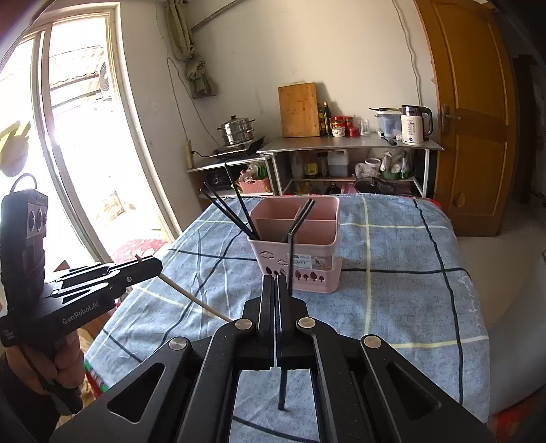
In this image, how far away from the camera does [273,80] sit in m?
1.40

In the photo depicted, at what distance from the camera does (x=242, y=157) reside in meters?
1.40

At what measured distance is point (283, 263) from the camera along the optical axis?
357 millimetres

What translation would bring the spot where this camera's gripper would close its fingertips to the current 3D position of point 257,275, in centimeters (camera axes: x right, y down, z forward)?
(-3.1, 6.0, 30.1)

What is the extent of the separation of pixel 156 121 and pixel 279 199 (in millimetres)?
1408

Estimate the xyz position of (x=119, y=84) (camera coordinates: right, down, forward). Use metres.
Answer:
(-1.073, -1.022, 0.916)

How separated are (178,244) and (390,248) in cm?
56.7

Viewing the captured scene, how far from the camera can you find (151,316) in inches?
14.83

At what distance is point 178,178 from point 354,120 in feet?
4.74

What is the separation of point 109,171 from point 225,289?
330.8cm

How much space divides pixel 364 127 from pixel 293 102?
57.6 cm

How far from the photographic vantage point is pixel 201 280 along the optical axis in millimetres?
443

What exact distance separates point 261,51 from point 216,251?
5.512 ft

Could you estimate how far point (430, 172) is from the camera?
1.09 m

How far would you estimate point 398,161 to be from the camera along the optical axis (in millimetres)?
1311

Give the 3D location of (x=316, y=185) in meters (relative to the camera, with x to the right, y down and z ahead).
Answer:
(0.373, -0.365, 1.716)

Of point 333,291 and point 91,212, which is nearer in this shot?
point 333,291

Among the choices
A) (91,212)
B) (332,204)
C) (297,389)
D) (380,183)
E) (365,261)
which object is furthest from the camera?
(91,212)

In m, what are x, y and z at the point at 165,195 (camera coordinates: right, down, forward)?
(-0.806, -0.255, 1.437)

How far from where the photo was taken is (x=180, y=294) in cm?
41.7

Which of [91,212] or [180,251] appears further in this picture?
[91,212]

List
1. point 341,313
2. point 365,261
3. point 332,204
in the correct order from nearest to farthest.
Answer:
point 341,313, point 332,204, point 365,261

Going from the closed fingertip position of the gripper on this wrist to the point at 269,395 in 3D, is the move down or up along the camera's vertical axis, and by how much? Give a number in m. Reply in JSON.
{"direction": "down", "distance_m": 0.191}

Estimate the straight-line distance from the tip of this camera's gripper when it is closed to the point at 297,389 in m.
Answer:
0.21

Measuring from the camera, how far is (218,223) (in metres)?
0.65

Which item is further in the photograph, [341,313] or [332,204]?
[332,204]

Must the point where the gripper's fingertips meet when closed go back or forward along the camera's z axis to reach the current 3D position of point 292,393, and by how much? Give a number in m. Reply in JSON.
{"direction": "forward", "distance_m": 0.089}
